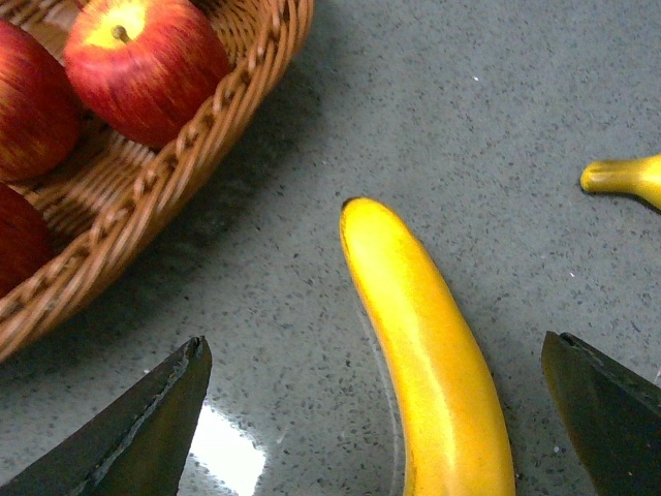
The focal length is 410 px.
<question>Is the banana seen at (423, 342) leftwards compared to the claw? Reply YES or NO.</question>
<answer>NO</answer>
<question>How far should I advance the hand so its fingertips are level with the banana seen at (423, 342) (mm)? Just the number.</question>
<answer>41</answer>
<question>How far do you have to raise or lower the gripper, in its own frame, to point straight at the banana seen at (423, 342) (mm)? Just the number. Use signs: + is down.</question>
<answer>37</answer>
